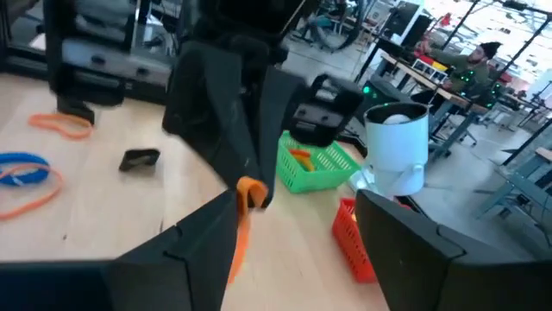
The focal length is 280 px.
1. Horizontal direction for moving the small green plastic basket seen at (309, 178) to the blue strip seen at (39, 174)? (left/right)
Left.
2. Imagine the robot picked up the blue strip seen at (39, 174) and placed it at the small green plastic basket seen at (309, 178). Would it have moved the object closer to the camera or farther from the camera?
Farther.
